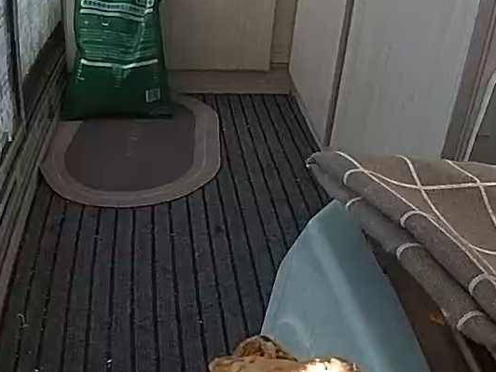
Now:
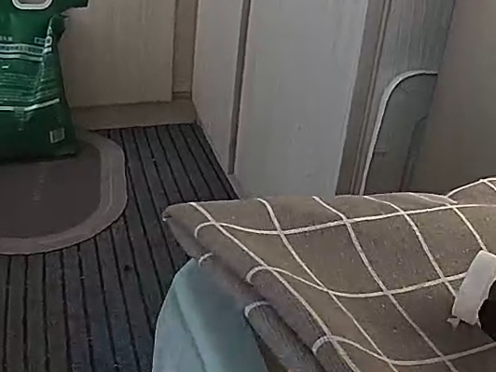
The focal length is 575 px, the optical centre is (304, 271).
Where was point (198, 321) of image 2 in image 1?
[333, 264]
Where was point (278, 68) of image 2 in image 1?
[384, 45]
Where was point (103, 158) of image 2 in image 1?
[197, 121]
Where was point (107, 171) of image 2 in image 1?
[202, 134]
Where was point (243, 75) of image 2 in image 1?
[346, 50]
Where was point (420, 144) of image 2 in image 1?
out of view
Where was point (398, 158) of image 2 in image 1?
out of view
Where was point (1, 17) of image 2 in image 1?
out of view
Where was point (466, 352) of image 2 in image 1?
out of view
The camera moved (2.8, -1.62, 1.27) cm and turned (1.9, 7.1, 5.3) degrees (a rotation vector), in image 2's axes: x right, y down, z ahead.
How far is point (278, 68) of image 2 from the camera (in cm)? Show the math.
In image 1: (384, 45)
Lens distortion: too large to triangulate
Depth by eye ~ 84.0 cm
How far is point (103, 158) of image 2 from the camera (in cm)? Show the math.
In image 1: (197, 121)
Lens distortion: too large to triangulate
Depth by eye ~ 127.3 cm
